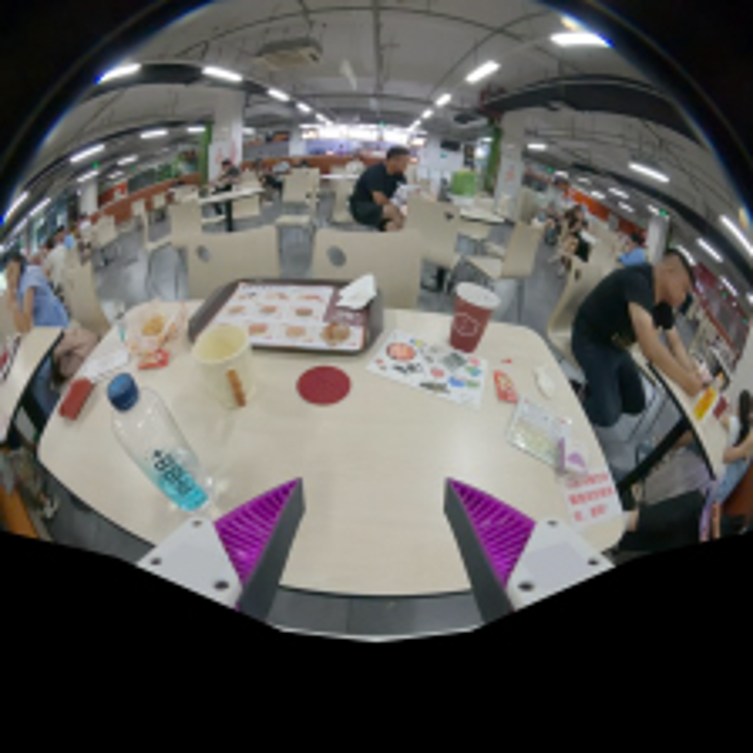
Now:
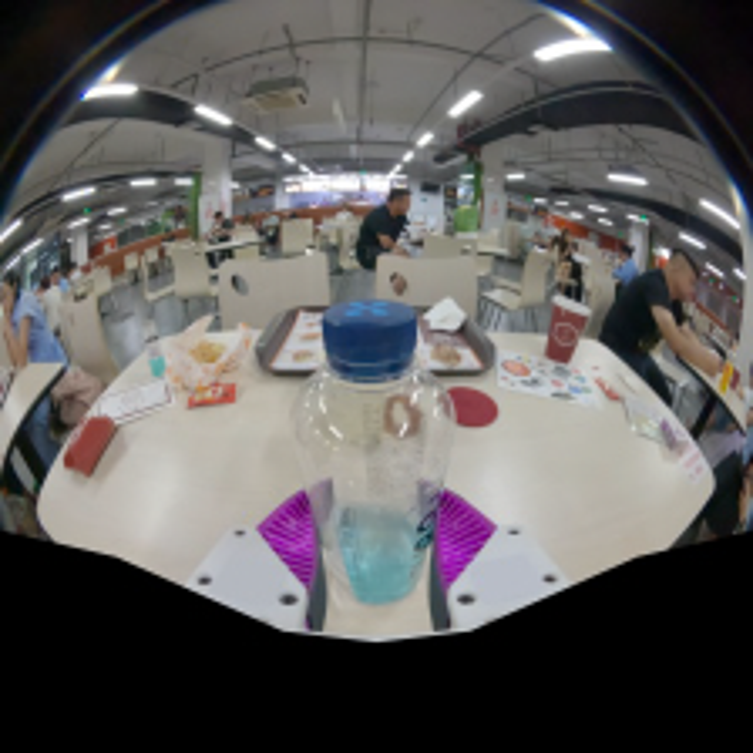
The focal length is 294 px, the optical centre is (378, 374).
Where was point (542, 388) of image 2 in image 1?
[416, 376]
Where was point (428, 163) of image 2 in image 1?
[449, 121]
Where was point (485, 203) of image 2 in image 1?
[501, 167]
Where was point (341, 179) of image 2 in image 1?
[358, 129]
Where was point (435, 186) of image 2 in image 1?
[455, 144]
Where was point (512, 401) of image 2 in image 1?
[371, 385]
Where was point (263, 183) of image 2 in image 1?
[279, 129]
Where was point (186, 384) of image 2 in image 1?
[139, 351]
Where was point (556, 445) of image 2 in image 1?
[387, 436]
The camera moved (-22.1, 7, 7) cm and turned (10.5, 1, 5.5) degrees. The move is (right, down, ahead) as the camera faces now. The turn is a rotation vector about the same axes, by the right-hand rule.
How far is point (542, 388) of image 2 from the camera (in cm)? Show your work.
Match in image 1: (416, 376)
Lens distortion: too large to triangulate
Estimated depth: about 44.9 cm
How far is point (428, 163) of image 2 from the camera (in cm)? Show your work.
Match in image 1: (449, 121)
Lens distortion: too large to triangulate
Estimated depth: about 626.3 cm
